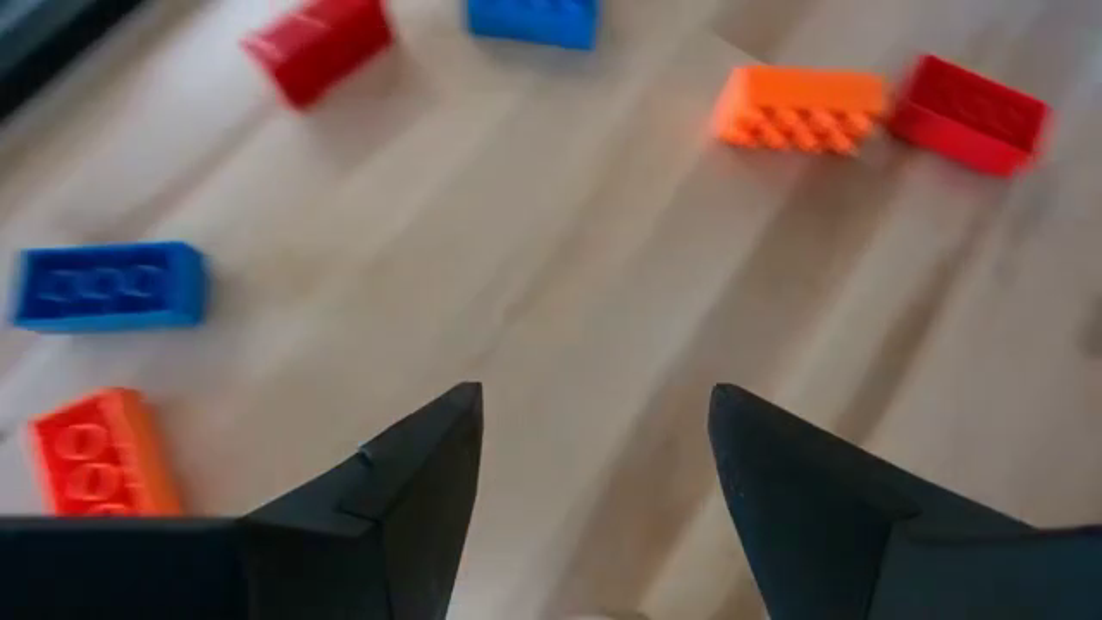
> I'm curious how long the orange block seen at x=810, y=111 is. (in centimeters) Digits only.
7.1
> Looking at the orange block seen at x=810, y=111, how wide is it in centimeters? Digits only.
3.4
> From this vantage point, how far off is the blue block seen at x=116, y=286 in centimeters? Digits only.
22.4
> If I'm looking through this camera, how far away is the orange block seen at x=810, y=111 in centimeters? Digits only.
24.5
